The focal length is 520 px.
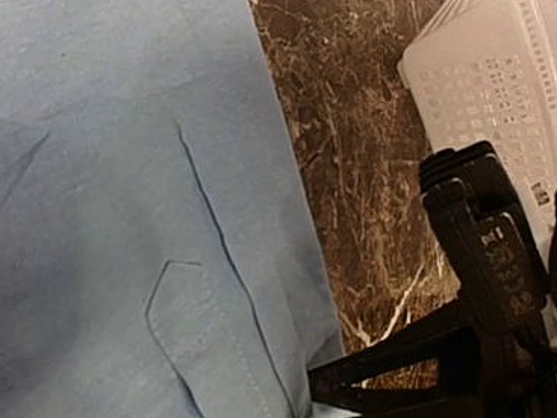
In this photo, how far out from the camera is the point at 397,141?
0.354m

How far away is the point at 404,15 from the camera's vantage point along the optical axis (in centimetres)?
42.7

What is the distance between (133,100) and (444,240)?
10.4cm

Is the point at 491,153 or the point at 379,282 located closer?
the point at 491,153

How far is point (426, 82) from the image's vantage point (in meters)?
0.369

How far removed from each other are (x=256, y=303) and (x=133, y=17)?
0.114 m

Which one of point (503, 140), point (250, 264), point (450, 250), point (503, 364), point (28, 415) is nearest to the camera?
point (28, 415)

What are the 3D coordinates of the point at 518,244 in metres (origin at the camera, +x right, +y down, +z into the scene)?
(0.065, 0.009, 0.130)

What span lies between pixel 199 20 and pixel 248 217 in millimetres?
80

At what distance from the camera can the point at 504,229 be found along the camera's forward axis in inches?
5.05

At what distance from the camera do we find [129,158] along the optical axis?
0.516 ft

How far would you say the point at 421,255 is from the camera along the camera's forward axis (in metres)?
0.362

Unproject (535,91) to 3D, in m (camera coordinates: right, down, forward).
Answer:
(0.167, -0.075, 0.304)

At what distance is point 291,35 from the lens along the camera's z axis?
0.260 m

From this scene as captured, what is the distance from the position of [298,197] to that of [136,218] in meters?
0.093

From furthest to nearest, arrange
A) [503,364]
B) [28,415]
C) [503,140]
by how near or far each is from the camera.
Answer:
[503,140]
[503,364]
[28,415]

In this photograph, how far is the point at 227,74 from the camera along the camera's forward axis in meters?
0.202

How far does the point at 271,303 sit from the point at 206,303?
0.120 ft

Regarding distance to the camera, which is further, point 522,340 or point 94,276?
point 522,340

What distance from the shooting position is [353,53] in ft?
1.045

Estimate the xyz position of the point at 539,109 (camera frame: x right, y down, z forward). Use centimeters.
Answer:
(17.1, -6.4, 30.8)

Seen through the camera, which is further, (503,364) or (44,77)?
(503,364)

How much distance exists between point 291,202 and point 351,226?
0.065m
